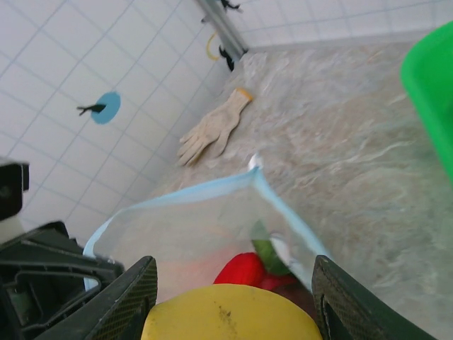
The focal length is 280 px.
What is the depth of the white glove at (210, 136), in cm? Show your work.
Actual span ≈ 23.2 cm
Edges: (181, 164), (252, 98)
Span in the image = √((252 - 181)² + (164 - 98)²) = 97 px
Depth = focal length × actual span / span in the image = 280 × 23.2 / 97 = 67.0 cm
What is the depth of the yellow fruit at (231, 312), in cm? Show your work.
Actual span ≈ 4.8 cm
Edges: (150, 312), (304, 312)
Span in the image = 304 - 150 = 154 px
Depth = focal length × actual span / span in the image = 280 × 4.8 / 154 = 8.7 cm
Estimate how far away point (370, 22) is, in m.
0.531
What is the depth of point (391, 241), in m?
0.339
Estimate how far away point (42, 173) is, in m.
0.588
